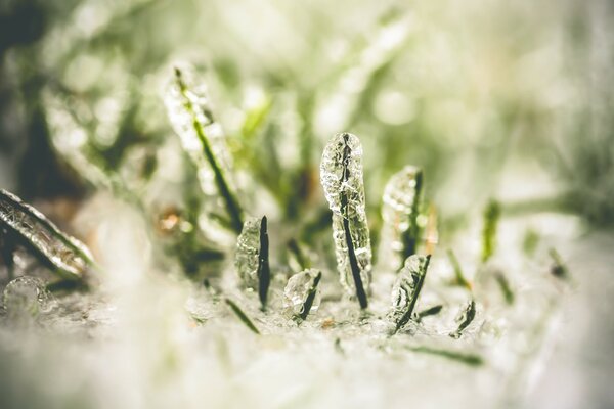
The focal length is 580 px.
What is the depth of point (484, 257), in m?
0.12
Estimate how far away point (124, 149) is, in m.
0.15
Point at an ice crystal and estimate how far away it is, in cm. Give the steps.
Position in the image: (347, 211)
Opposite edges: (339, 135), (363, 307)
Size in pixels = √((363 - 339)² + (307 - 135)²) = 174 px
Real size ≈ 3.1 cm
Distance = focal length · real size / size in pixels = 580 · 3.1 / 174 = 10.3 cm
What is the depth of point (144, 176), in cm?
14.3
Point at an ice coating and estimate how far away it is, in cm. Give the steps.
Position in the image: (203, 140)
Opposite edges: (176, 69), (237, 230)
Size in pixels = √((237 - 176)² + (230 - 69)²) = 172 px
Real size ≈ 3.5 cm
Distance = focal length · real size / size in pixels = 580 · 3.5 / 172 = 11.8 cm
